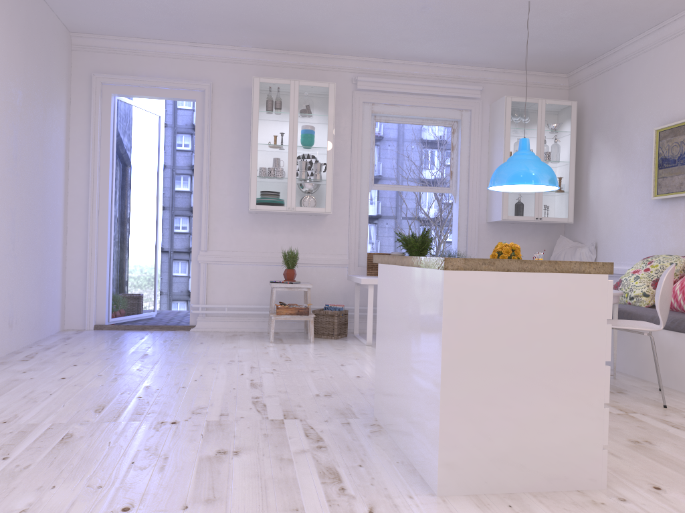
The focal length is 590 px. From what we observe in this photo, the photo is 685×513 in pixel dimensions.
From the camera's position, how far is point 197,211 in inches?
242

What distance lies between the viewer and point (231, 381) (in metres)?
3.82

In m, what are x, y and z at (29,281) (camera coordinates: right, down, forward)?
(-2.59, 0.21, 4.91)

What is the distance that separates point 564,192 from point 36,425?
17.8 feet

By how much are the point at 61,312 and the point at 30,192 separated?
144 cm

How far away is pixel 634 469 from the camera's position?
7.91 ft

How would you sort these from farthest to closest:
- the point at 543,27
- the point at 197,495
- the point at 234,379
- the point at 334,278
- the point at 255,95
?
the point at 334,278, the point at 255,95, the point at 543,27, the point at 234,379, the point at 197,495

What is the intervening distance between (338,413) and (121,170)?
434 centimetres

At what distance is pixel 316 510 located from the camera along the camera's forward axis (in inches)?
76.5

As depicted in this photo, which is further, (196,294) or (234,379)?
(196,294)

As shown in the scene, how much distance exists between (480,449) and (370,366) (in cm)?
236

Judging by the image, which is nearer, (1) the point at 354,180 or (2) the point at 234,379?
(2) the point at 234,379

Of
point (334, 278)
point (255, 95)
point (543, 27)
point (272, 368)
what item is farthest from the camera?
point (334, 278)

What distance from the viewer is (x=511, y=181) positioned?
4.60 meters

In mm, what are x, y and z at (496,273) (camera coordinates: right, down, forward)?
(547, 61, 2115)

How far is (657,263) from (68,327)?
5431 millimetres

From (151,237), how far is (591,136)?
16.5 ft

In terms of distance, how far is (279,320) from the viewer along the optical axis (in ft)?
20.5

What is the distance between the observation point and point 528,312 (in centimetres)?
214

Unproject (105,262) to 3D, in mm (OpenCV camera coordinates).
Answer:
(-2400, 64, 6003)

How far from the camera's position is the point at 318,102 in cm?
589

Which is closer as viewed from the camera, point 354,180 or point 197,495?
point 197,495

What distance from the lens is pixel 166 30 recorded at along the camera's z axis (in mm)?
5684
